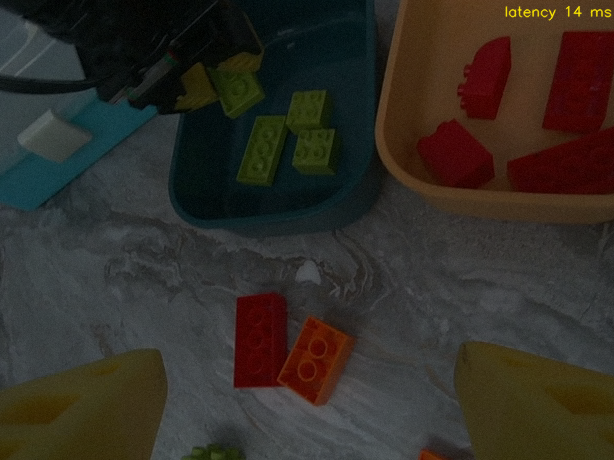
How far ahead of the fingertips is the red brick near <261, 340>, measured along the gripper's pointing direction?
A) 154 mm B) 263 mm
A

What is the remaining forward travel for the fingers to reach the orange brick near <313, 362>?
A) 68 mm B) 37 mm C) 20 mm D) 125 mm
D

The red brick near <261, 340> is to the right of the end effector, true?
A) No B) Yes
A

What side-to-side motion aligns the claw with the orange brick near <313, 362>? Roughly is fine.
5 mm to the right.

